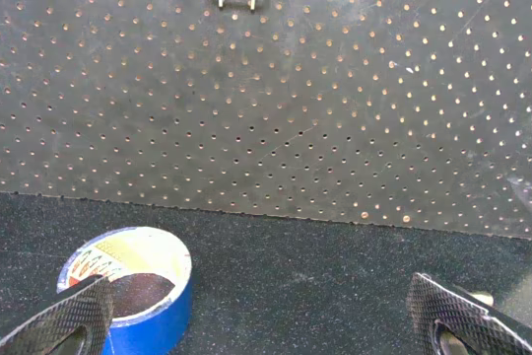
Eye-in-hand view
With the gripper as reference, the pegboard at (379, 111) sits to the right.
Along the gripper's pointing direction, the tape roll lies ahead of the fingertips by 139 mm.
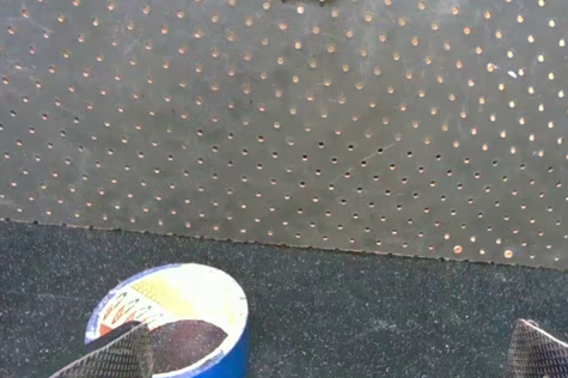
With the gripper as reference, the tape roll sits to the left.
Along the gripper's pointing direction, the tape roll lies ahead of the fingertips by 137 mm.
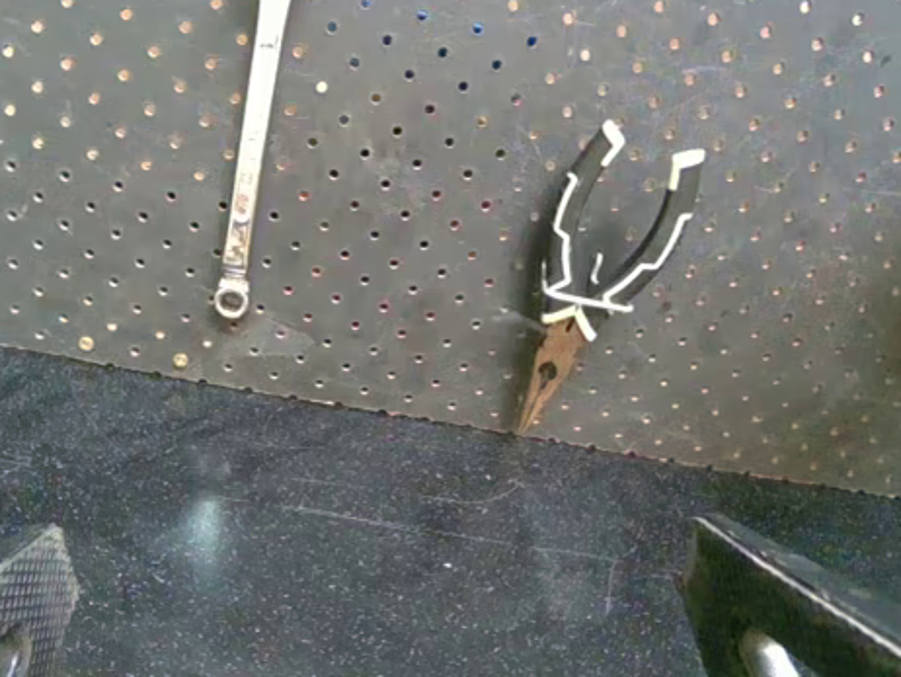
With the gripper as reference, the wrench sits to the left.
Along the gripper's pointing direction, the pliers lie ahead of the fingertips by 244 mm.
